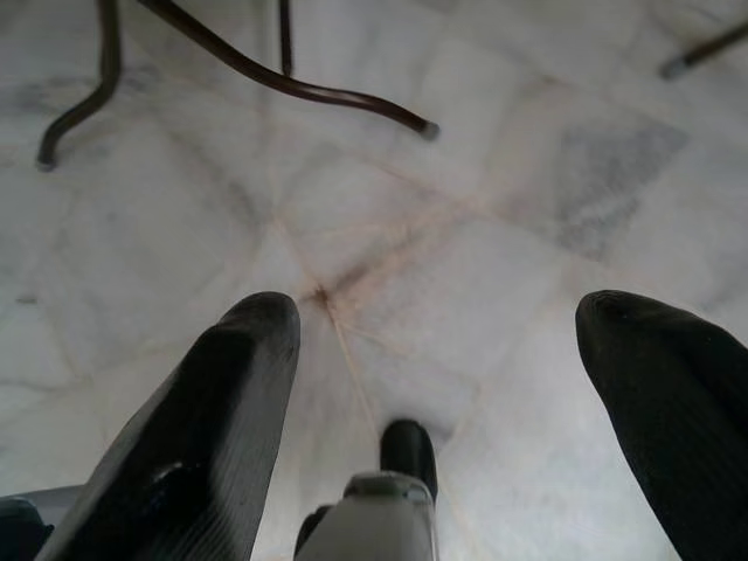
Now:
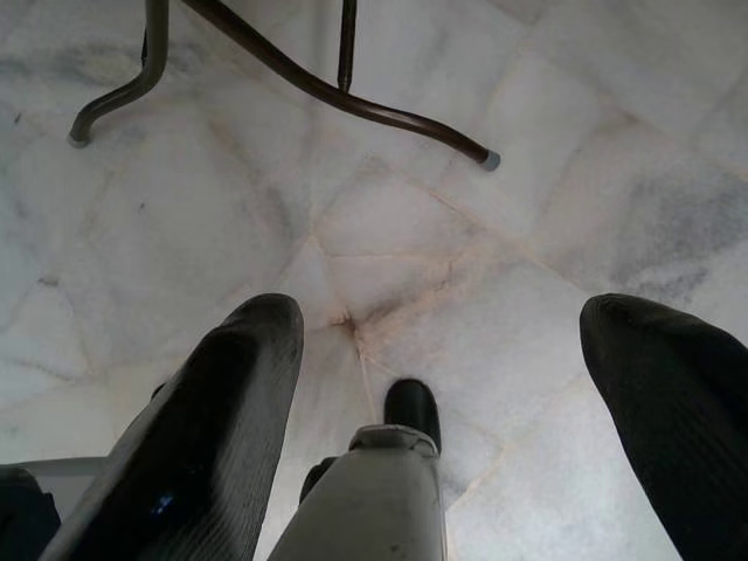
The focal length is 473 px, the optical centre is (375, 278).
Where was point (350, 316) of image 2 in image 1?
[321, 288]
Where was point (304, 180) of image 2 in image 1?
[263, 172]
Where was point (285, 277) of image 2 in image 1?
[255, 261]
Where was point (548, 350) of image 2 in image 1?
[508, 291]
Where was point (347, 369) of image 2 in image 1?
[324, 338]
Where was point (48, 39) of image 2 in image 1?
[7, 80]
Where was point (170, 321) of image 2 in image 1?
[149, 319]
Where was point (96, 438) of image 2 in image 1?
[86, 443]
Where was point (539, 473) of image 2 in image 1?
[517, 407]
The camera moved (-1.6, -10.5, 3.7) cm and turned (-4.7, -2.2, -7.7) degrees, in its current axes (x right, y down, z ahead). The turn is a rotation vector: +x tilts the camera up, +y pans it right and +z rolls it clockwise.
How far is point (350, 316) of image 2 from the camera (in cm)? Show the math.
Same point in image 1: (321, 288)
Lens distortion: small
Without the rotation = (321, 288) rotated by (4.7, 2.2, 7.7) degrees = (341, 243)
Disparity in y = 243 - 316 = -73 px
Pixels from centre = 243 - 278 = -35 px
Depth = (focal length * move down - pixels from centre * move ahead) / disparity = (473 * (-10.5) - (-35) * 3.7) / (-73) = (-4966.5 - (-129.5)) / (-73) = -4837 / (-73) = 66.3 cm
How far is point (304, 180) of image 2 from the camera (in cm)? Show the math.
Same point in image 1: (263, 172)
Lens distortion: small
Without the rotation = (263, 172) rotated by (4.7, 2.2, 7.7) degrees = (298, 118)
Disparity in y = 118 - 180 = -62 px
Pixels from centre = 118 - 278 = -160 px
Depth = (focal length * move down - pixels from centre * move ahead) / disparity = (473 * (-10.5) - (-160) * 3.7) / (-62) = (-4966.5 - (-592)) / (-62) = -4374.5 / (-62) = 70.6 cm
